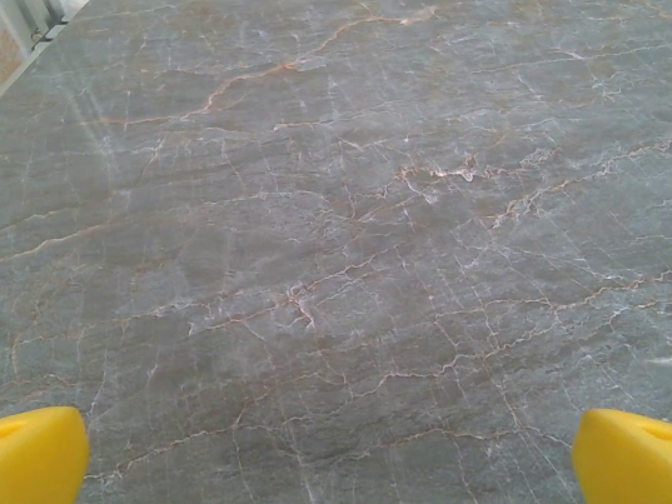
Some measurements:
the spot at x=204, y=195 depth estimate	248 mm.
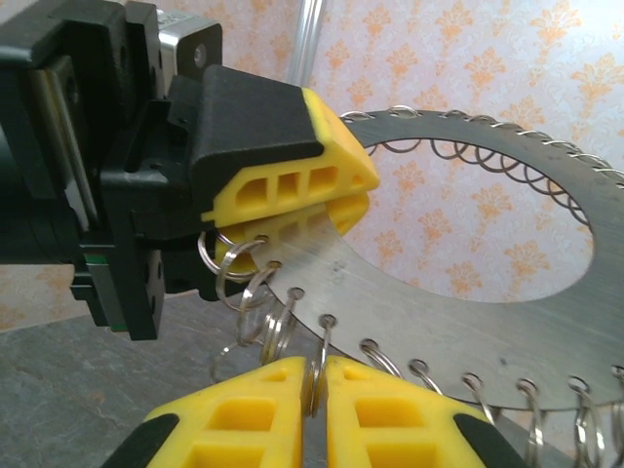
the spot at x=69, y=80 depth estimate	82 mm.
